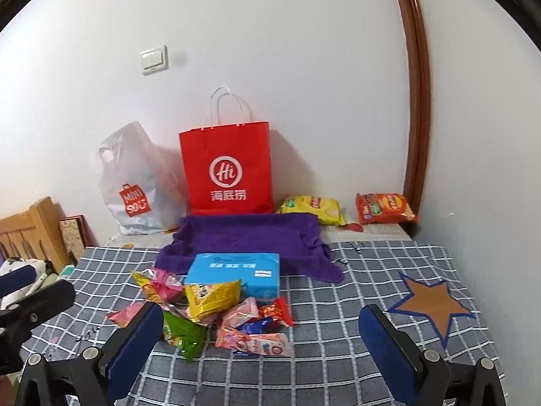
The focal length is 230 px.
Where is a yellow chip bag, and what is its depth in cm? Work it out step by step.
Position in the image: (326, 208)
Edges: (280, 206), (340, 212)
Size in pixels = sqrt((340 - 280)^2 + (212 - 206)^2) = 60 px
Actual size ≈ 16.9 cm
Depth = focal length * actual size / size in pixels = 230 * 16.9 / 60 = 64.8 cm
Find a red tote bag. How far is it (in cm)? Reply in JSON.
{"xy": [226, 159], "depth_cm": 55.9}
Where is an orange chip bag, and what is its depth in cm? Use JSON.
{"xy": [377, 207], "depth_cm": 62.4}
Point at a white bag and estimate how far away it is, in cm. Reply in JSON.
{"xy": [138, 188], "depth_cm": 55.6}
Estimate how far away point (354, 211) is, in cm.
69.7
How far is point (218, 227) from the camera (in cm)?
61.9
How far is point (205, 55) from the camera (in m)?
0.50
